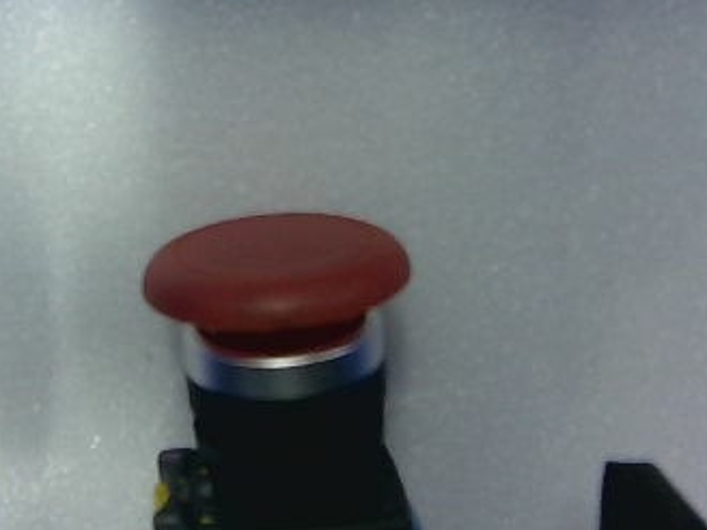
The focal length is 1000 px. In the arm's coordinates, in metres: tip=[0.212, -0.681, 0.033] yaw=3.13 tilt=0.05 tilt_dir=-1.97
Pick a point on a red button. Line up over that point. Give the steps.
Red button: at (272, 272)
Going straight down, the gripper lands at: (305, 482)
Error right in the image ≈ -0.004 m
Error up in the image ≈ 0.037 m
Image right, in the arm's axes = (cos(yaw), sin(yaw)) = (cos(3.13), sin(3.13)) = (-1.000, 0.012)
Image up, in the arm's axes = (-sin(yaw), cos(yaw)) = (-0.012, -1.000)
Move = error right * image right + error up * image up = -0.004 * (-1.000, 0.012) + 0.037 * (-0.012, -1.000) = (0.004, -0.037) m
Goal = tip + move = (0.212, -0.681) + (0.004, -0.037) = (0.216, -0.718) m
Distance to move = sqrt(0.004^2 + (-0.037)^2) = 0.037 m
Lined up to begin with (within 0.02 m)? 0.037 >= 0.02, so no
